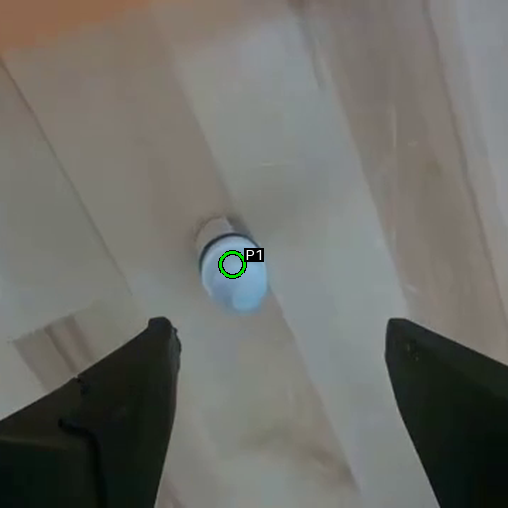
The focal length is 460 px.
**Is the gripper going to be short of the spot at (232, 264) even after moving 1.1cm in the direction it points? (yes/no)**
Yes

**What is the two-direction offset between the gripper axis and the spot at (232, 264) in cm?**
1.3cm left / 0.7cm up

